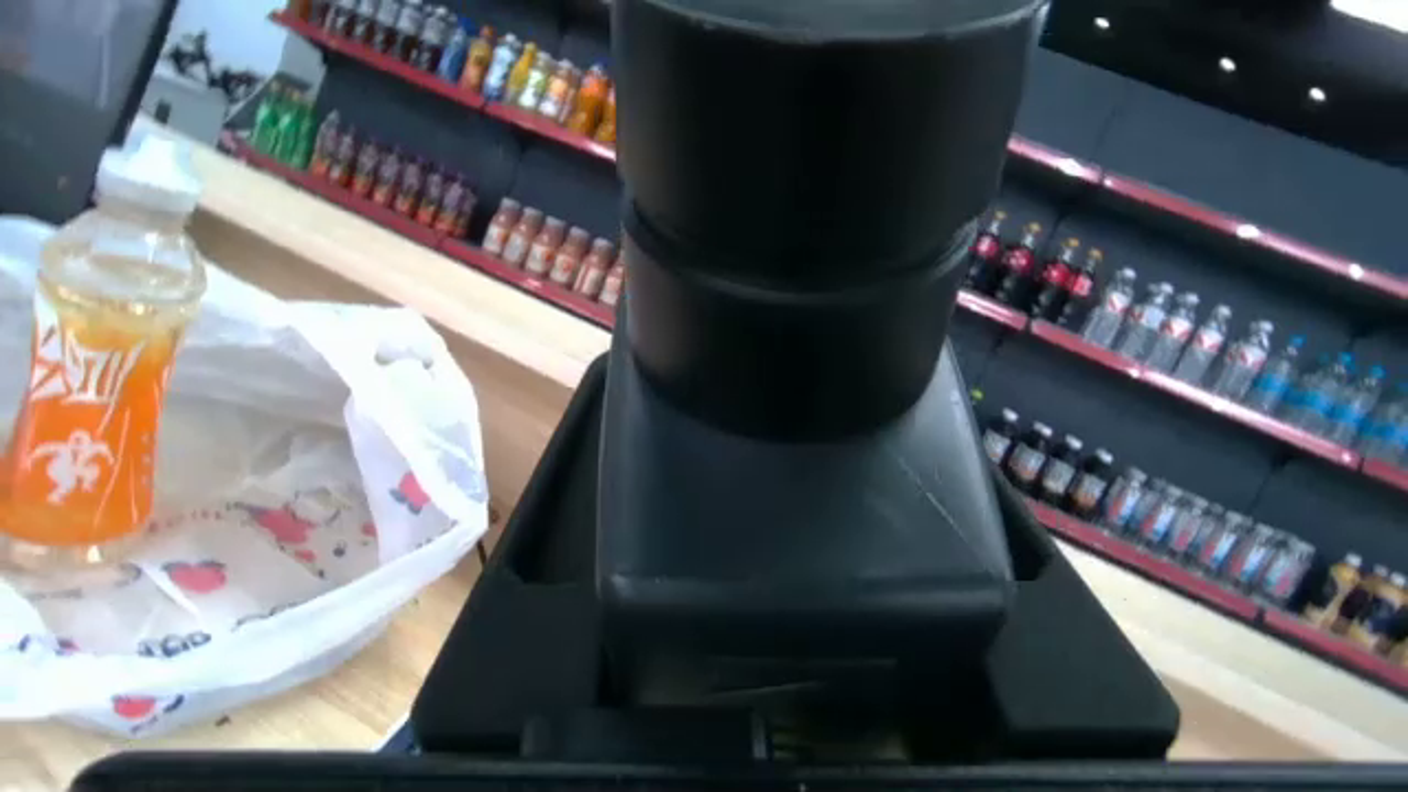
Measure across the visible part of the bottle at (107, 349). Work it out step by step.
Physical span ≈ 22.8 cm
Opposite edges: (68, 563), (148, 135)
Apparent span = √((148 - 68)² + (563 - 135)²) = 435 px
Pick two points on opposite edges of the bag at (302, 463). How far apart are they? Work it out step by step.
Physical span ≈ 25.8 cm
Opposite edges: (117, 731), (409, 310)
Apparent span = √((409 - 117)² + (731 - 310)²) = 512 px
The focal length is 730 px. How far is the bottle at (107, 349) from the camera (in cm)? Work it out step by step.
Distance = focal length · physical span / apparent span = 730 · 22.8 / 435 = 38.3 cm
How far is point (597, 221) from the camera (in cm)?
208.6
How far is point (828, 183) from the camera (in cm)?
5.7
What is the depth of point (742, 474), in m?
0.07
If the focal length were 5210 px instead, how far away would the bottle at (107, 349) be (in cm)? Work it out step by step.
Distance = focal length · physical span / apparent span = 5210 · 22.8 / 435 = 273.1 cm
